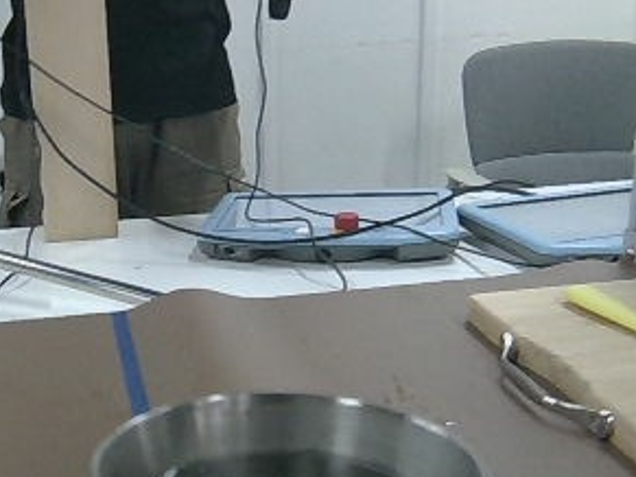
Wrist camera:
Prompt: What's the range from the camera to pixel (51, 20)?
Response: roughly 46.7 in

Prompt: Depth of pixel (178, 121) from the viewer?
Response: roughly 62.4 in

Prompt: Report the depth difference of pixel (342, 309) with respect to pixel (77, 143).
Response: roughly -21.7 in

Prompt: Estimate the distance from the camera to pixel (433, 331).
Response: roughly 24.8 in

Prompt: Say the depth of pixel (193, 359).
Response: roughly 23.1 in

